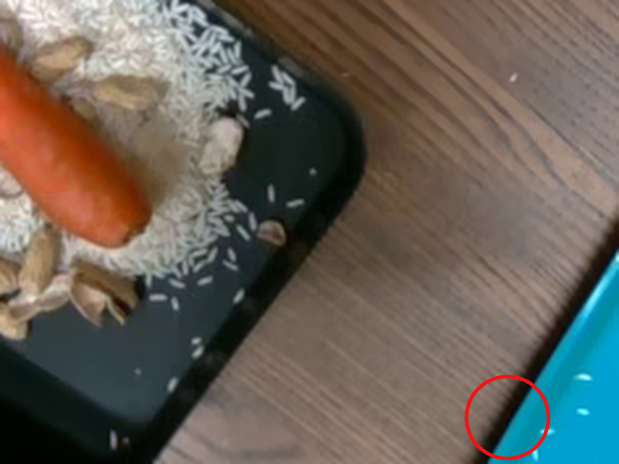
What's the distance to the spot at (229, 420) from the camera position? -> 0.351 m
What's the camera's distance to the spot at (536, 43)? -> 0.310 m
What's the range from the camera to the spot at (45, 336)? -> 0.349 m
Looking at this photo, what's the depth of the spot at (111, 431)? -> 0.355 m
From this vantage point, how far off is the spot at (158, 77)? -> 0.322 m
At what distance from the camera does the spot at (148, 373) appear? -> 0.348 m
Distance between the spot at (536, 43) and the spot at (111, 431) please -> 0.223 m
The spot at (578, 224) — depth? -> 0.319 m
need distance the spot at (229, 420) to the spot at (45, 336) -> 0.075 m
